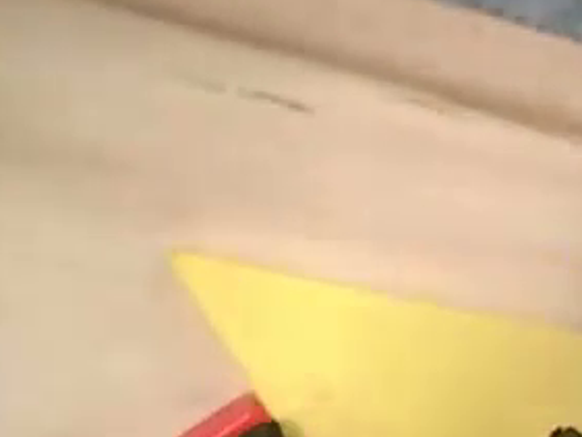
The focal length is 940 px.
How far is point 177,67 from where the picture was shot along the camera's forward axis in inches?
5.25

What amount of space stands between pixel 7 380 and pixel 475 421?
6.9 cm

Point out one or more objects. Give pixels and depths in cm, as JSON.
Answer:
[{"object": "wooden tray", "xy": [297, 17], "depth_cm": 13.2}, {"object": "yellow triangle", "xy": [440, 409], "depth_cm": 14.1}]

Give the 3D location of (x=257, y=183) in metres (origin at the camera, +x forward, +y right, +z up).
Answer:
(0.136, -0.005, 0.005)

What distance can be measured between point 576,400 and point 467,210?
1.37 inches

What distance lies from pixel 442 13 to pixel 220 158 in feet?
0.123

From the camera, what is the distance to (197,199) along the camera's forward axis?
13.5 cm

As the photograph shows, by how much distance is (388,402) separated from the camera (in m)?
0.139

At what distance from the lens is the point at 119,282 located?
0.133 metres

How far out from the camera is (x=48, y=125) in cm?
13.1

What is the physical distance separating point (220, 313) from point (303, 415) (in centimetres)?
2.0

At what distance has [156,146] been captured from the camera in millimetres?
133

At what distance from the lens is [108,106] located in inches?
5.20

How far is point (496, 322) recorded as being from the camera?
142 mm

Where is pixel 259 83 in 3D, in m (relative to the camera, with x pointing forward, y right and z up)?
(0.136, -0.004, 0.019)
